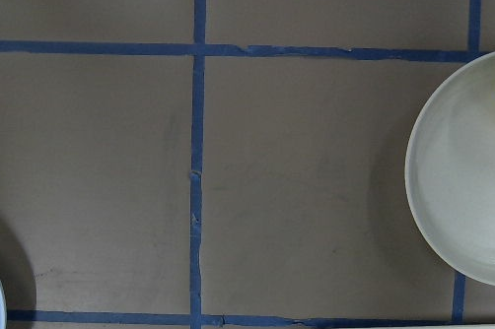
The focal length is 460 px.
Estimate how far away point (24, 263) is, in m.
0.414
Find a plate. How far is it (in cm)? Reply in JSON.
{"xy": [487, 178], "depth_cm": 40.5}
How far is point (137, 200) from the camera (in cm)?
40.8
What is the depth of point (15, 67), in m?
0.397
